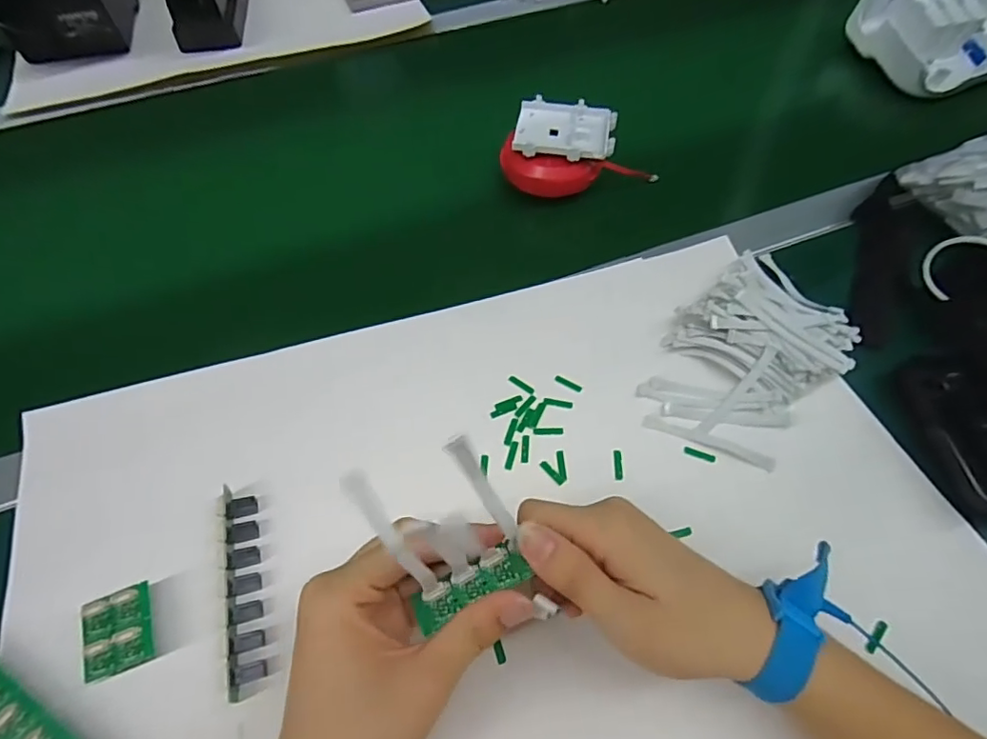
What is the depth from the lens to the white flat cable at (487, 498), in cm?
23.8
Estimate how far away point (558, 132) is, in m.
0.48
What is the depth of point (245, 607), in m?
0.32
